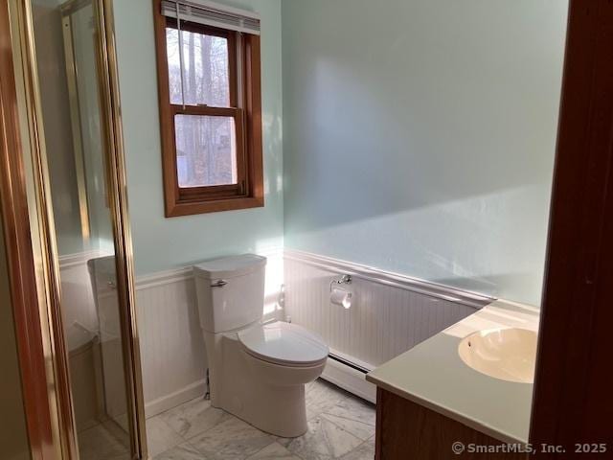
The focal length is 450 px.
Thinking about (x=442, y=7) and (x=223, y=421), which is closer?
(x=442, y=7)

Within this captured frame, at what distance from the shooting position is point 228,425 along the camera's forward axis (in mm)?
2436

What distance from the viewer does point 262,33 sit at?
2689 millimetres

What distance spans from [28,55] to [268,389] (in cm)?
193

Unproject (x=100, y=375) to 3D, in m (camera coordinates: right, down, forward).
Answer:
(-0.64, 0.45, 1.40)

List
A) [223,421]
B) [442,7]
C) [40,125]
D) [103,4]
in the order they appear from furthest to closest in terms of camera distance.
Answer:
[223,421], [442,7], [103,4], [40,125]

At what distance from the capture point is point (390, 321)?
241cm

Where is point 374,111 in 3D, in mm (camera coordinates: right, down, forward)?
(354, -620, 2357)

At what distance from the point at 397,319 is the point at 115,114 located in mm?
1674

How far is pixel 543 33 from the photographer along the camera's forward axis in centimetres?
173

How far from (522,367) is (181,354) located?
5.90 ft

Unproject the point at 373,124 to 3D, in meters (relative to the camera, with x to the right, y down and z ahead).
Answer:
(0.35, -0.56, 2.37)

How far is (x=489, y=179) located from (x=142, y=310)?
1837 millimetres

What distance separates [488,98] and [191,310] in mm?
1898

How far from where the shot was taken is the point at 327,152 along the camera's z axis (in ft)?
8.62

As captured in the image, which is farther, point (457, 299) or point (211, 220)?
point (211, 220)

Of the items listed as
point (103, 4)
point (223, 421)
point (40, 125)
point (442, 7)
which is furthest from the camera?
point (223, 421)

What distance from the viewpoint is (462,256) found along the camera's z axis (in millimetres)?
2107

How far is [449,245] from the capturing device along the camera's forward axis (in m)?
2.15

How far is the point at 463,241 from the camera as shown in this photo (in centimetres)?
209

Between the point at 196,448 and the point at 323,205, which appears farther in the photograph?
the point at 323,205

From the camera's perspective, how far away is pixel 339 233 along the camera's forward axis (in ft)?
8.66

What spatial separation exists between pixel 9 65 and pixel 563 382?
0.96m
